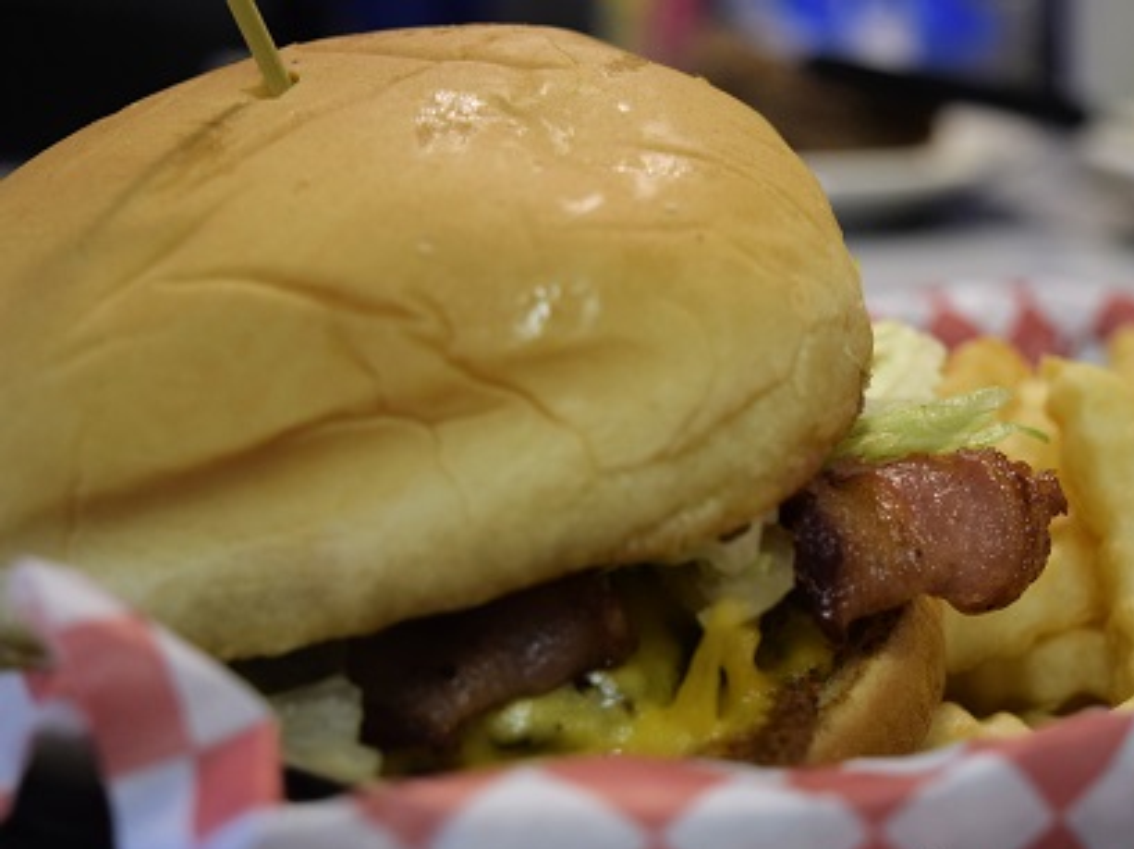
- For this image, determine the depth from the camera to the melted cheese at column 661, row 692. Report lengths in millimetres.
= 285
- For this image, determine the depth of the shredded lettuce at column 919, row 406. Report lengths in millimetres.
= 322
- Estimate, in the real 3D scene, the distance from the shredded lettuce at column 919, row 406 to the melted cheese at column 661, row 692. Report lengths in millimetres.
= 61
